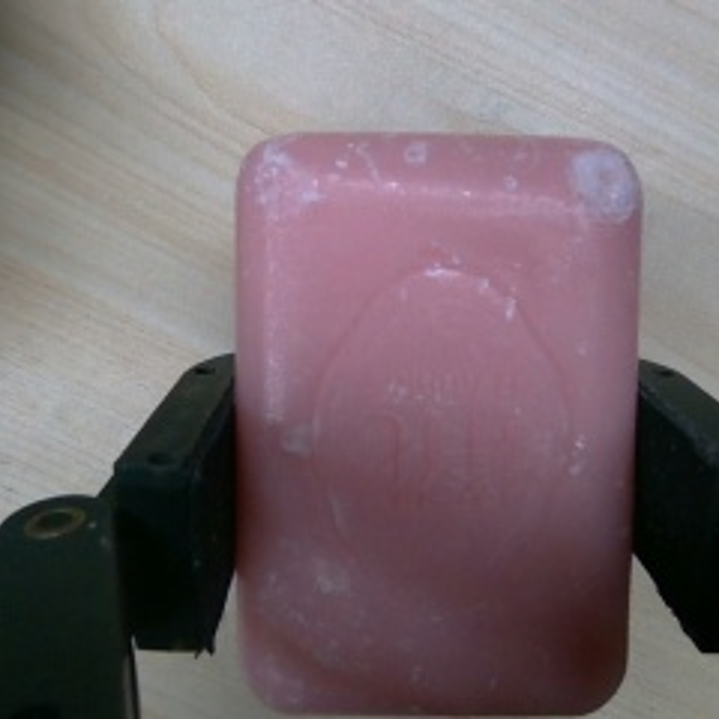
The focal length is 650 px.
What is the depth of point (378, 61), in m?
0.139
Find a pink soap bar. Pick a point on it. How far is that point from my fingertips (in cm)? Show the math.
Where the fingertips would meet: pixel (421, 397), depth ≈ 11.2 cm
Pink soap bar: pixel (438, 247), depth ≈ 7.7 cm
Forward = object depth - fingertip depth = 7.7 - 11.2 = -3.5 cm
Right of the fingertips ≈ -0.1 cm
Down from the fingertips ≈ -2.0 cm
Straight-line distance = sqrt(forward^2 + right^2 + down^2) = sqrt((-3.5)^2 + (-0.1)^2 + (-2.0)^2) = 4.0 cm
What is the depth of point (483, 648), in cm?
7.8
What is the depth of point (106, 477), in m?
0.145
